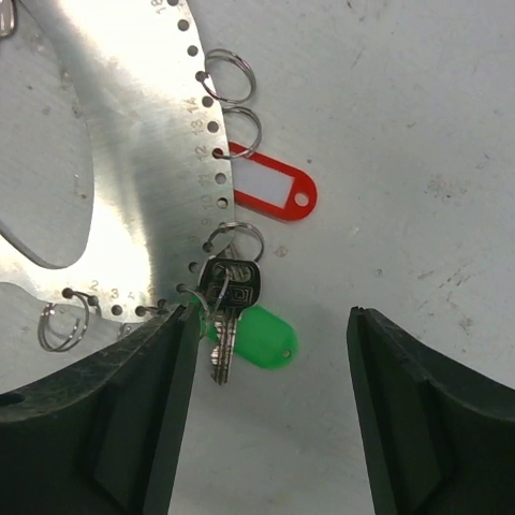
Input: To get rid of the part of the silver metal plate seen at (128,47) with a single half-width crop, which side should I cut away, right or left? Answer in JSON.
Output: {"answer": "left"}
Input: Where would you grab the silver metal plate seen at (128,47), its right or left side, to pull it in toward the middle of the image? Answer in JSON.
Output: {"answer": "right"}
